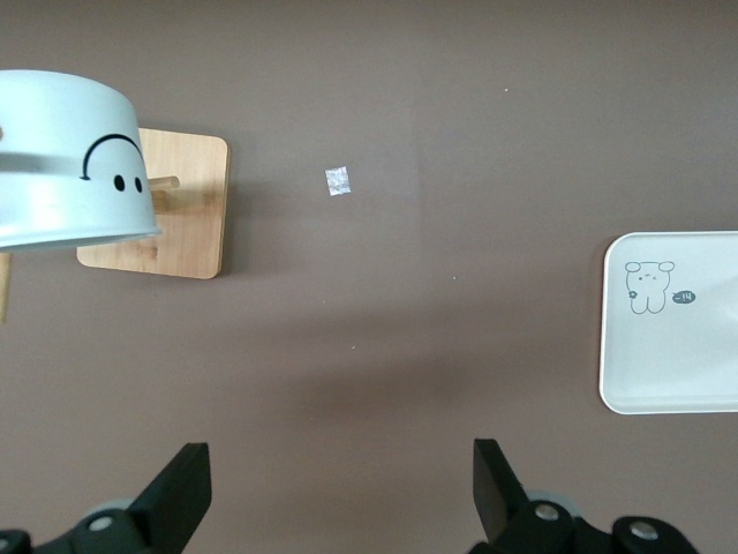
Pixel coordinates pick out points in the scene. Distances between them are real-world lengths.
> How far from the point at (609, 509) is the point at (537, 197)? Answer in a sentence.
The point at (537, 197) and the point at (609, 509) sit about 40.2cm from each other.
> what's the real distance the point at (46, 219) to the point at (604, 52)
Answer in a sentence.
The distance separating the point at (46, 219) and the point at (604, 52) is roughly 55.7cm.
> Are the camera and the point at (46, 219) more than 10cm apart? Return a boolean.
True
